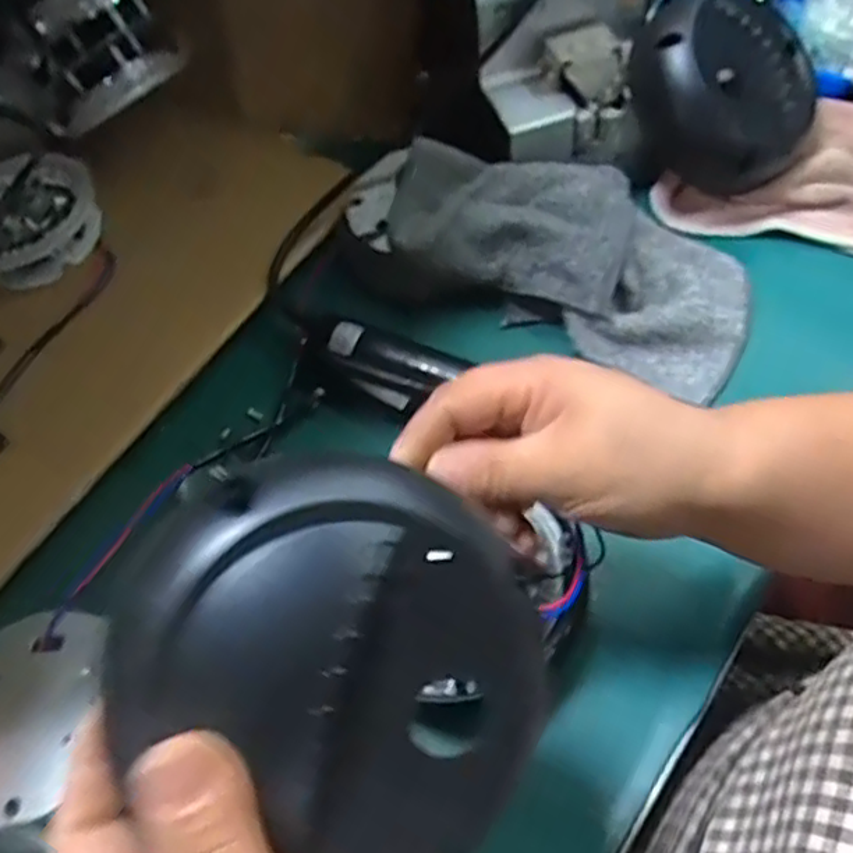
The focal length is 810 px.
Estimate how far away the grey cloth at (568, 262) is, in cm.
52.0
